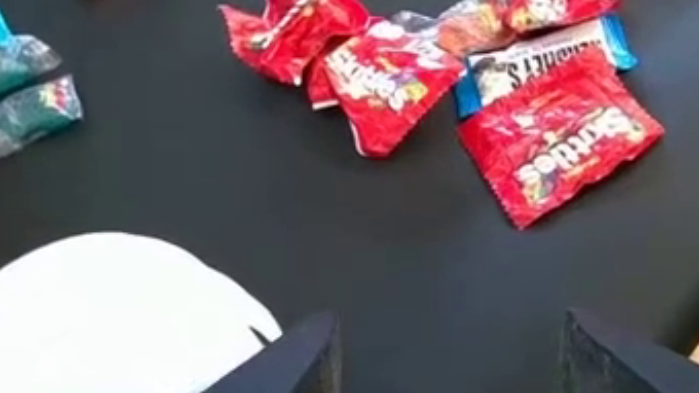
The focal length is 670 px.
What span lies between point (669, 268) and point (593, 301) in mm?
38

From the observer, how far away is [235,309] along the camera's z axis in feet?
0.793

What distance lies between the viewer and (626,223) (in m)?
0.305

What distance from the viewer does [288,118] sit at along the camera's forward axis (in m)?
0.369

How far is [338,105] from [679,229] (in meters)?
0.184

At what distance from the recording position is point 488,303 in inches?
12.07

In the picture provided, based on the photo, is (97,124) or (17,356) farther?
(97,124)

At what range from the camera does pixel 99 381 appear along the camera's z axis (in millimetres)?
278

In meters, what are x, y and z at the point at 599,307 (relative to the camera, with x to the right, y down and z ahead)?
(0.114, 0.051, 0.293)

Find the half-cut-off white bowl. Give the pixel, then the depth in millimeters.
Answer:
(79, 365), 270 millimeters

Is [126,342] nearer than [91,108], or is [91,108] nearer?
[126,342]

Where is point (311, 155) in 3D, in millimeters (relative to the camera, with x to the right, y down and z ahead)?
(-19, -22, 358)

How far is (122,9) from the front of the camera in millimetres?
416

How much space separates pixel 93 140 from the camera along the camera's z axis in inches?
15.16

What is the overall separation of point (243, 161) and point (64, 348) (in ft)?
0.454

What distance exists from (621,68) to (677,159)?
0.185 ft

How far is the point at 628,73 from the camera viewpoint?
1.102 feet

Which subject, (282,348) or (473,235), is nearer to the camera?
(282,348)
